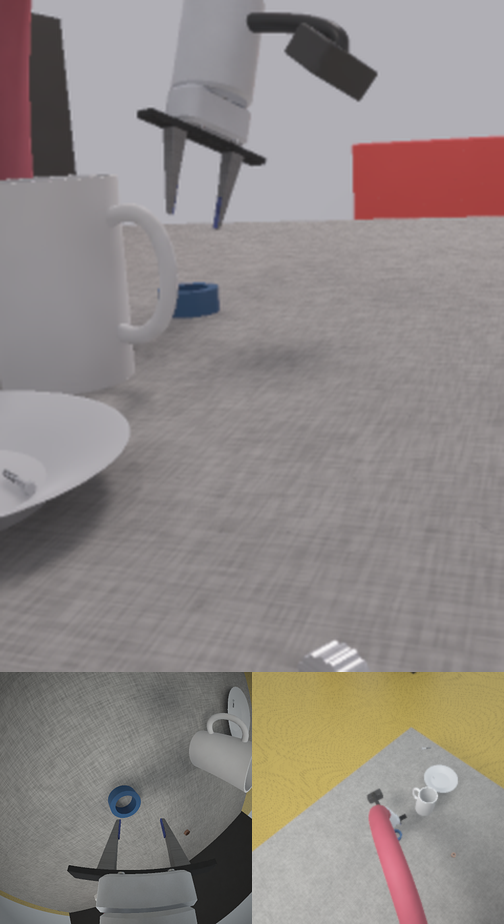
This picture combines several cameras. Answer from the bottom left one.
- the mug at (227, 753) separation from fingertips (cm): 14.5
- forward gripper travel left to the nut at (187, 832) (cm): 10.6
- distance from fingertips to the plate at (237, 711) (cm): 36.4
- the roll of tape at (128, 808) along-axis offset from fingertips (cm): 5.8
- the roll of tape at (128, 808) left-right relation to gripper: left
